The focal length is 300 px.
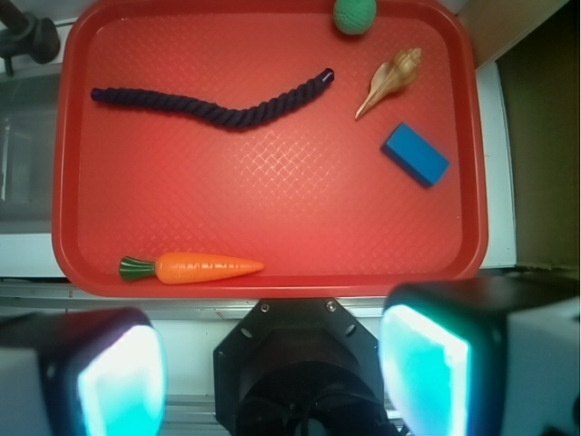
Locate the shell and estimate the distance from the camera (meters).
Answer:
[390,82], 0.276 meters

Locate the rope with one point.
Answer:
[218,108]

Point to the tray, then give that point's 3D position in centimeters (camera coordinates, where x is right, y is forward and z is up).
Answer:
(272,182), at (-0.3, 29.0, 3.9)

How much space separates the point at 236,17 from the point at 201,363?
1.142 feet

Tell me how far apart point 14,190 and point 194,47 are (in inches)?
9.24

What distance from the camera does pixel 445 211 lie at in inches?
11.50

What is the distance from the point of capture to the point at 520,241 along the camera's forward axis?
0.29m

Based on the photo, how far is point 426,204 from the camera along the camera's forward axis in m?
0.29

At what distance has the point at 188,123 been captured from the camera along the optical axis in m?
0.29

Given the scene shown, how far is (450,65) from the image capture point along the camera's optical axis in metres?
0.30

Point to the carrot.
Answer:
[192, 267]

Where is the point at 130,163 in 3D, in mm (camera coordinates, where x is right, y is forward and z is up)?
(-142, 288, 57)

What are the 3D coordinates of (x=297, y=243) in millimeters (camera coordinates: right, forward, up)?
(20, 287, -21)

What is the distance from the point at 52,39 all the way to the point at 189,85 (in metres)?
0.15

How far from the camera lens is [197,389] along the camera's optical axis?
0.28 metres

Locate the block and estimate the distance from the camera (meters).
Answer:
[415, 154], 0.280 meters

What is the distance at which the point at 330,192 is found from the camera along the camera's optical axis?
29.0 centimetres

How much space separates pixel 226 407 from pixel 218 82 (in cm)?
30.8

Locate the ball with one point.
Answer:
[354,14]

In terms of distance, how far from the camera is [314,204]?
11.40 inches
